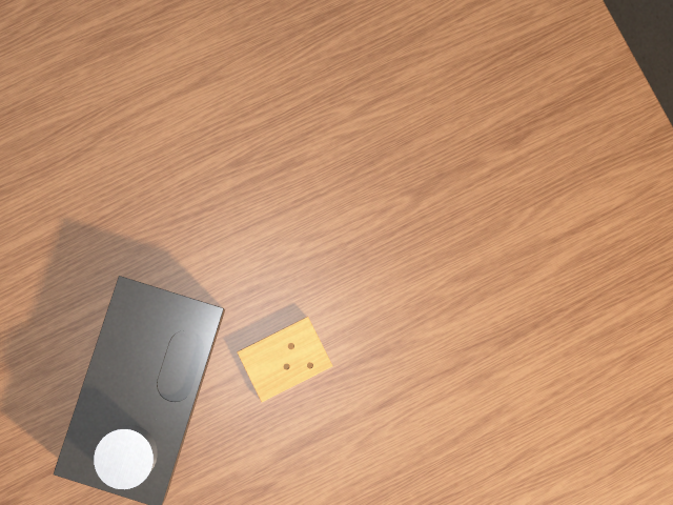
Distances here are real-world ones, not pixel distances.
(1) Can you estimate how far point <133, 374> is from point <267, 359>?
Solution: 4.6 inches
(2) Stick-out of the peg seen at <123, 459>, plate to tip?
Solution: 1.1 inches
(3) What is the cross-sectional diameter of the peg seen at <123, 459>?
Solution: 1.8 inches
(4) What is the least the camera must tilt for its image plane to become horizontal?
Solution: 9°
